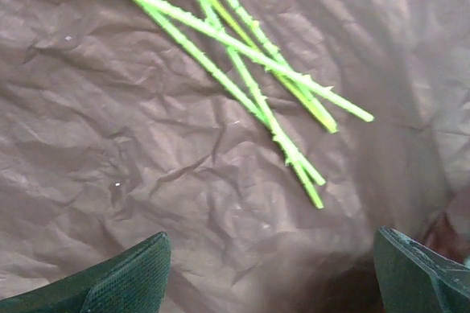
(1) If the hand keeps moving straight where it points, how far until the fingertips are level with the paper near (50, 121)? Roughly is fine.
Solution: Around 6 cm to go.
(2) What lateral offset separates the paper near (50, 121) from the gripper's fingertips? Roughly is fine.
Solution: From here, 11 cm to the left.
